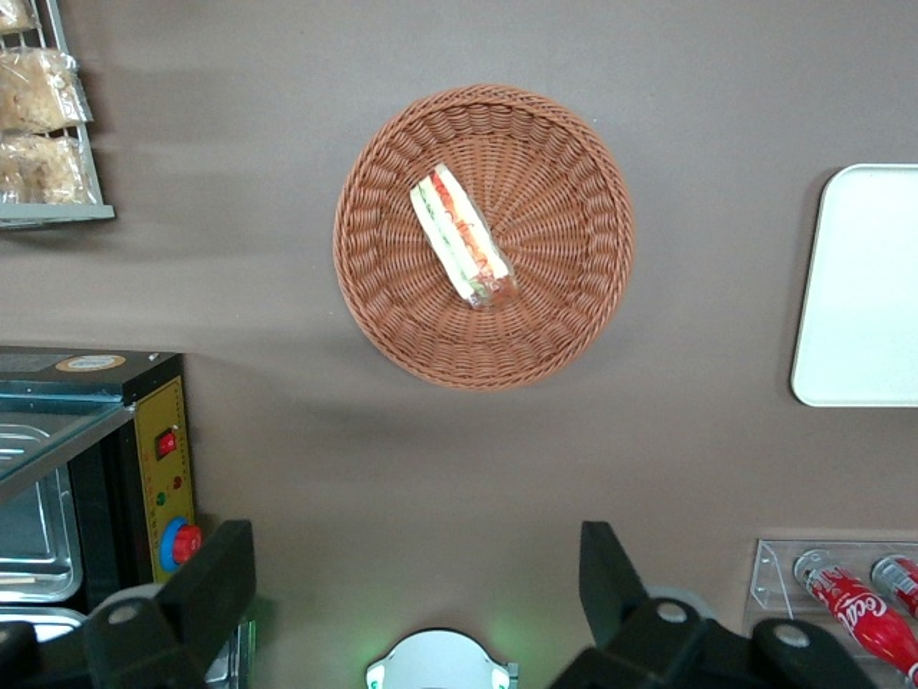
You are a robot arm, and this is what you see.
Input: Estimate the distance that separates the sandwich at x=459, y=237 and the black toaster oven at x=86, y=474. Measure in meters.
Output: 0.411m
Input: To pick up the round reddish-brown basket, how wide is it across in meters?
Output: 0.291m
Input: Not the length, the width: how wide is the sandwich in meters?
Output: 0.052m
